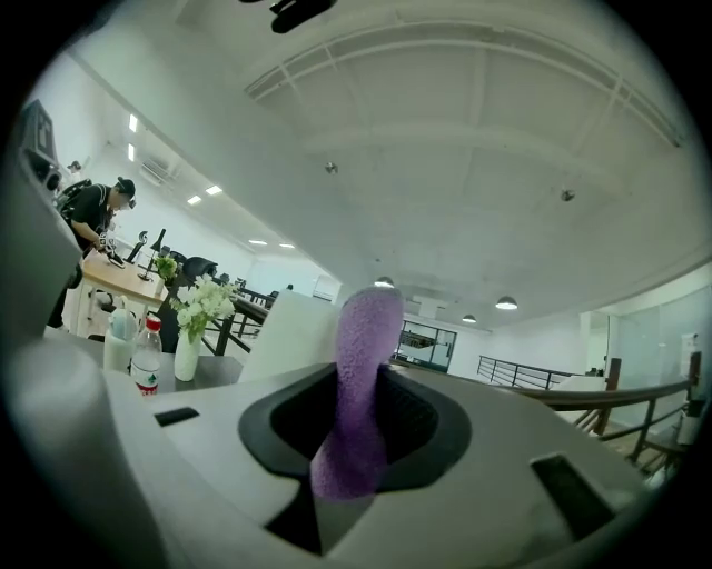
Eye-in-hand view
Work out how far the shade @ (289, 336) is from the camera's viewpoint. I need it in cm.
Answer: 14.3 cm
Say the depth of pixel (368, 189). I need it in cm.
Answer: 295.0 cm
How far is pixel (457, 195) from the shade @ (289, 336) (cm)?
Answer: 327.0 cm
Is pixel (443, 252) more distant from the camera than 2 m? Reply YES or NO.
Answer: YES
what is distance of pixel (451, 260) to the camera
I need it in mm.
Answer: 4064 mm
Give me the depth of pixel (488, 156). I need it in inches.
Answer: 64.2 in
